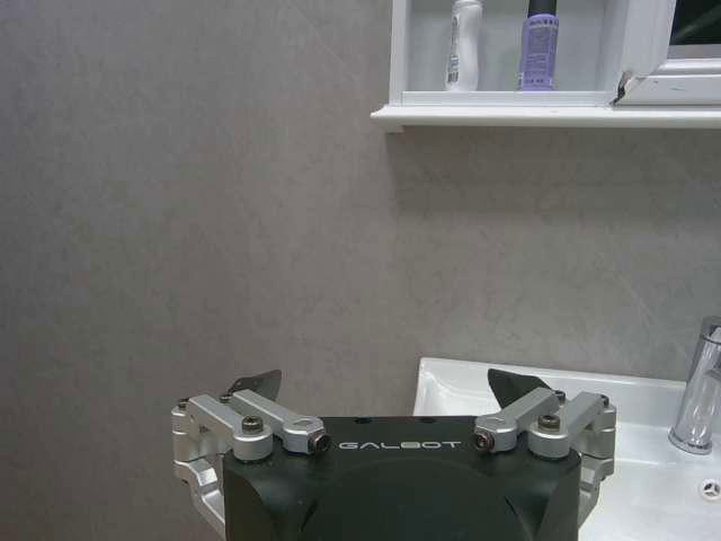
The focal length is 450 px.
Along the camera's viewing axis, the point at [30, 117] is 815 mm out.
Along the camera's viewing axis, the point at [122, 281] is 850 mm out.
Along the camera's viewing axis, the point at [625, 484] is 606 mm out.
